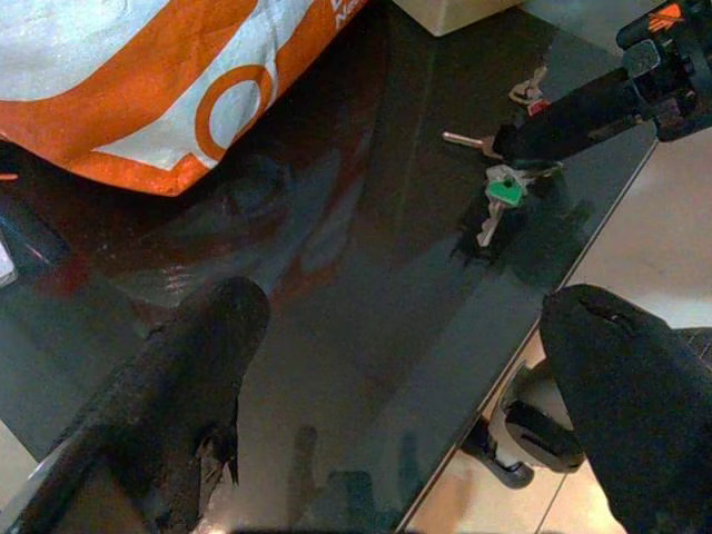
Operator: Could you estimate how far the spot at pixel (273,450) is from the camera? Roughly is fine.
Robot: I'd say 0.21 m.
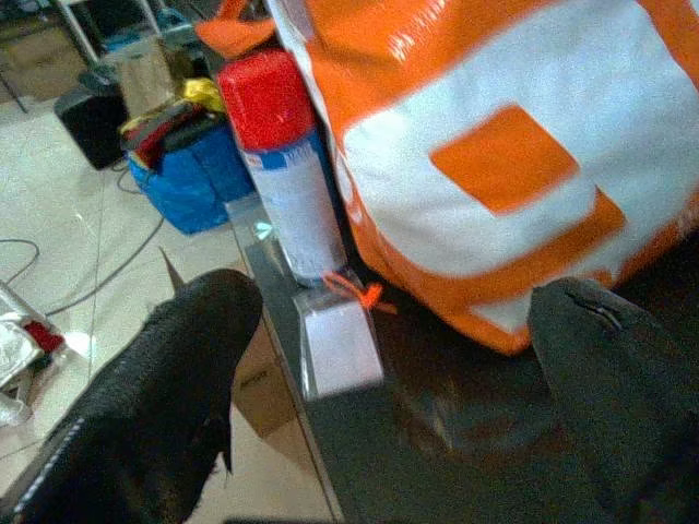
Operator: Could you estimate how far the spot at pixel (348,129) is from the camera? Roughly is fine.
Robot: I'd say 0.25 m.
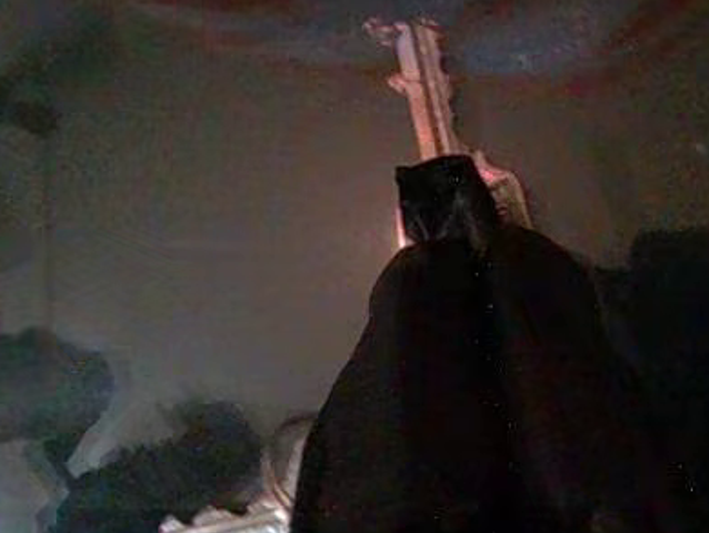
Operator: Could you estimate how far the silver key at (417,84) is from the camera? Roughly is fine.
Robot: I'd say 0.13 m.
